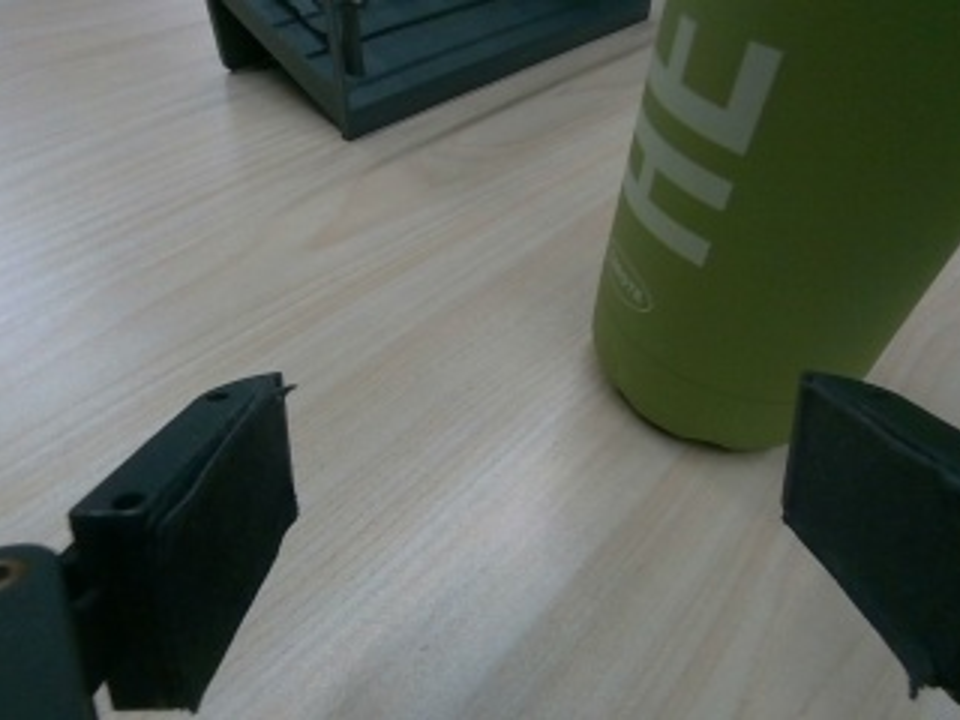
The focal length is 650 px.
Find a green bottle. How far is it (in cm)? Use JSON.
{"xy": [844, 115], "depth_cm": 10.0}
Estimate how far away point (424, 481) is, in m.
0.160
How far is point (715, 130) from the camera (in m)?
0.114
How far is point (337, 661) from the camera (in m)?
0.130
